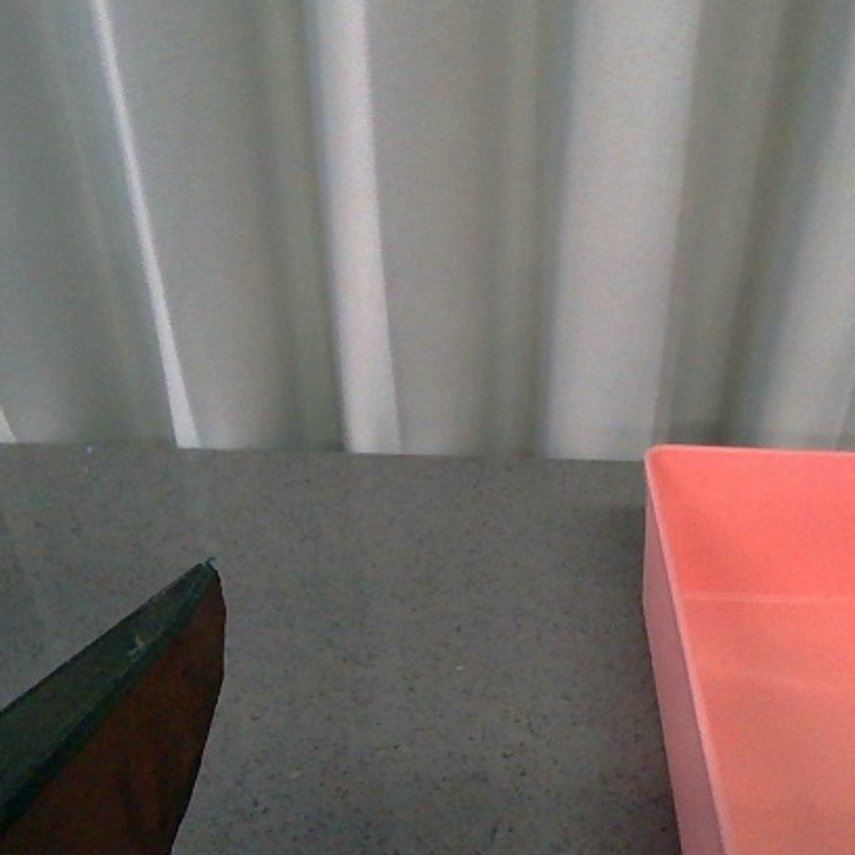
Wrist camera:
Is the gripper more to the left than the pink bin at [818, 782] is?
Yes.

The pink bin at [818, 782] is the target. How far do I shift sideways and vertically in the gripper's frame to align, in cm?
15 cm to the right, 29 cm down.

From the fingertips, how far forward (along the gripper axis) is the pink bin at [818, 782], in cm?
18 cm.

